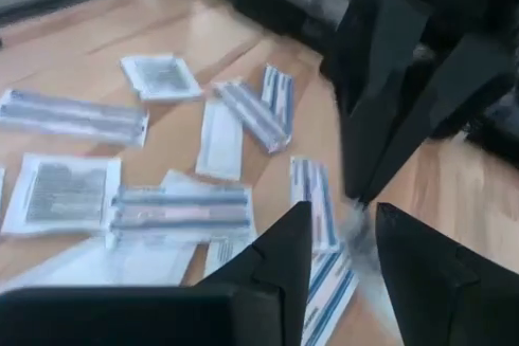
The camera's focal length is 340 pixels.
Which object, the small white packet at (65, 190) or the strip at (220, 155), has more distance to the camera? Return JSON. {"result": "strip"}
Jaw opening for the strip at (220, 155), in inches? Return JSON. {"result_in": 1.3}
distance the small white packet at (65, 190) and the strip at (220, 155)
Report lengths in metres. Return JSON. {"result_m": 0.104}
